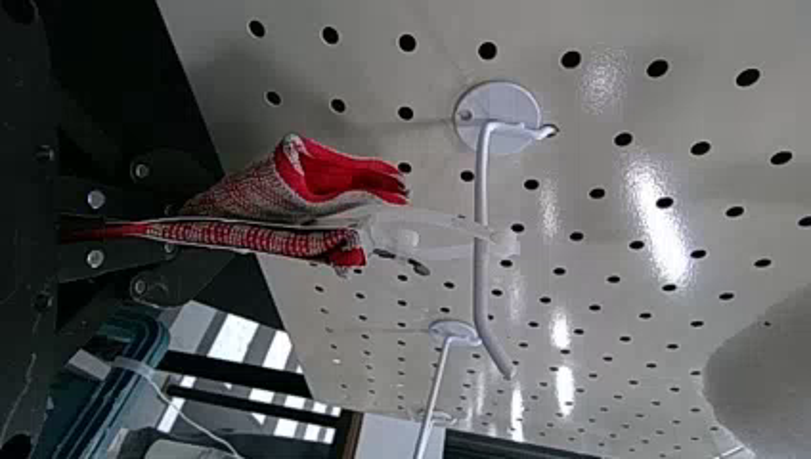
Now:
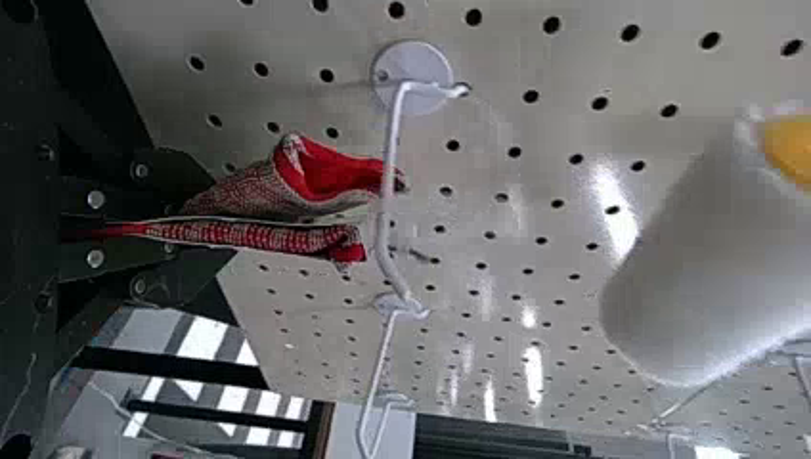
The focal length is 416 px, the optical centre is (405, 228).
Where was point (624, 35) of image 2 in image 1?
[739, 80]
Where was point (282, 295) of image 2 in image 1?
[334, 315]
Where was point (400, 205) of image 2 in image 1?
[466, 239]
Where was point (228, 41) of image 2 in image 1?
[308, 77]
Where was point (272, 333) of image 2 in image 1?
[321, 348]
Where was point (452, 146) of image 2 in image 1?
[531, 185]
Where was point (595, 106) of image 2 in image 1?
[695, 150]
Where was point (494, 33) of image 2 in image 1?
[592, 76]
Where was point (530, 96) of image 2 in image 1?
[623, 139]
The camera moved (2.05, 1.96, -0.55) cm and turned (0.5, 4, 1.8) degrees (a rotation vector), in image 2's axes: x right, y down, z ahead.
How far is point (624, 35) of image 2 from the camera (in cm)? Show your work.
In image 1: (739, 80)
Lens distortion: small
Without the rotation = (739, 80) rotated by (-0.5, -4, -1.8) degrees = (688, 82)
Parallax in x = 688 - 624 = 64 px
Pixels from centre = 688 - 405 = 283 px
Depth = (focal length × move right - pixels from centre × move ahead) / parallax = (416 × 2.05 - 283 × (-0.55)) / 64 = (852.8 - (-155.65)) / 64 = 1008.45 / 64 = 15.8 cm
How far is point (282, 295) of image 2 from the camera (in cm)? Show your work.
In image 1: (334, 315)
Lens distortion: small
Without the rotation = (334, 315) rotated by (-0.5, -4, -1.8) degrees = (306, 323)
Parallax in y = 323 - 295 = 28 px
Pixels from centre = 323 - 228 = 95 px
Depth = (focal length × move down - pixels from centre × move ahead) / parallax = (416 × 1.96 - 95 × (-0.55)) / 28 = (815.36 - (-52.25)) / 28 = 867.61 / 28 = 31.0 cm
